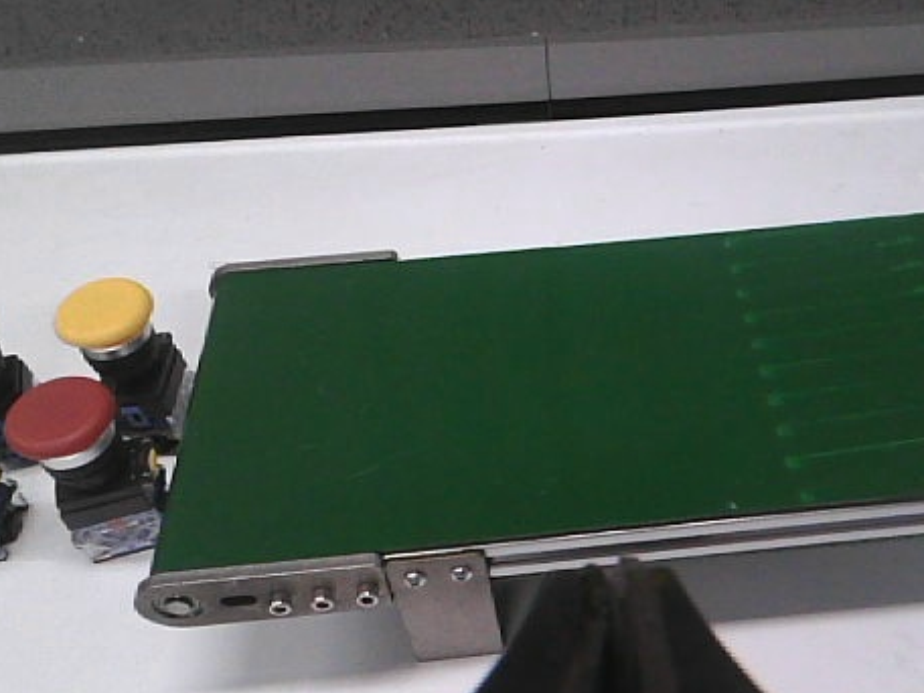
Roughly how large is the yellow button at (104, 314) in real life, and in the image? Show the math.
Real size: about 3.6 cm
Opposite edges: (57, 314), (150, 314)
Size in pixels = 150 - 57 = 93 px
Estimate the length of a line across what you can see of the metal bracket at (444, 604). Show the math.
Real size: about 3.4 cm
Opposite edges: (400, 613), (491, 595)
Size in pixels = sqrt((491 - 400)^2 + (613 - 595)^2) = 93 px
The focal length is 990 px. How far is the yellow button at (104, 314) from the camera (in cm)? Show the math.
Distance = focal length * real size / size in pixels = 990 * 3.6 / 93 = 38.3 cm
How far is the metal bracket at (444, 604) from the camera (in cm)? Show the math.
Distance = focal length * real size / size in pixels = 990 * 3.4 / 93 = 36.2 cm
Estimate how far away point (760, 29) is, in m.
0.586
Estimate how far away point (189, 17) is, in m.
0.550
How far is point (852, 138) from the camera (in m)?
0.600
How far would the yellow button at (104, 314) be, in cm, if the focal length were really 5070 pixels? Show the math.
Distance = focal length * real size / size in pixels = 5070 * 3.6 / 93 = 196.3 cm
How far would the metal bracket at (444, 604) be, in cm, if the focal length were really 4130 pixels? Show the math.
Distance = focal length * real size / size in pixels = 4130 * 3.4 / 93 = 151.0 cm
